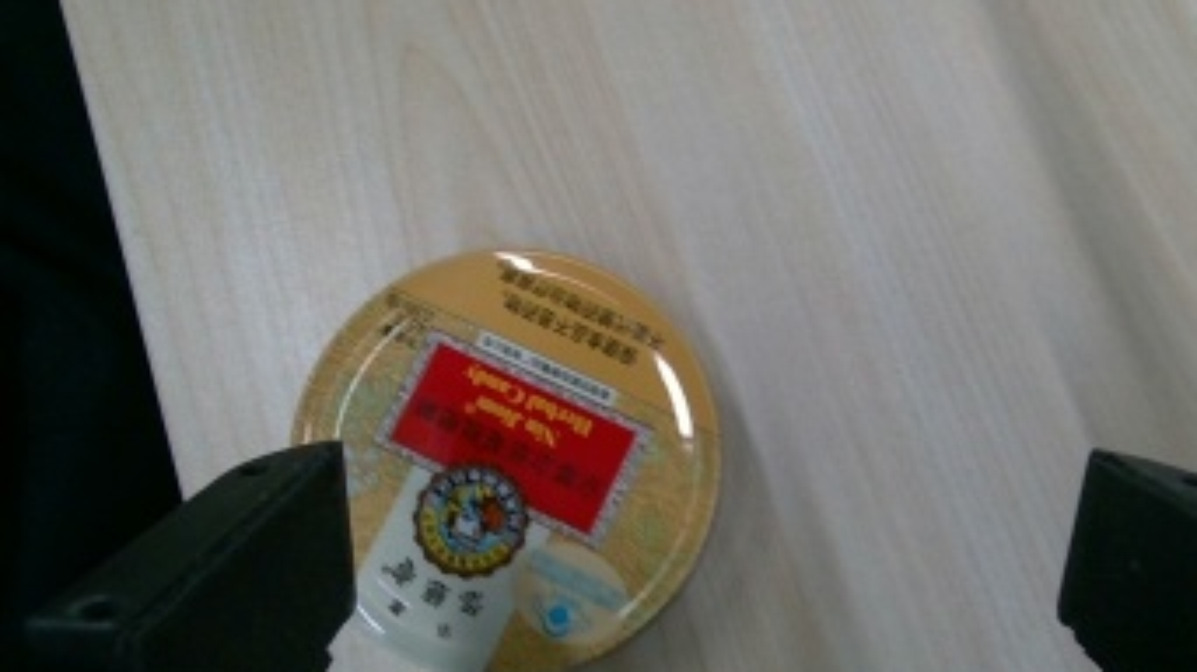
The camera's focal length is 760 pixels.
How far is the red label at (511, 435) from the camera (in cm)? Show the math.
Physical span ≈ 3.6 cm
Edges: (415, 390), (614, 484)
Span in the image = √((614 - 415)² + (484 - 390)²) = 220 px
Distance = focal length · physical span / span in the image = 760 · 3.6 / 220 = 12.4 cm
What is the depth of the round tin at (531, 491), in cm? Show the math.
Physical span ≈ 6.8 cm
Edges: (444, 259), (593, 656)
Span in the image = √((593 - 444)² + (656 - 259)²) = 424 px
Distance = focal length · physical span / span in the image = 760 · 6.8 / 424 = 12.2 cm
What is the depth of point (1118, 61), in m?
0.159
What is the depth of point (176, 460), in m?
0.144
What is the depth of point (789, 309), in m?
0.150
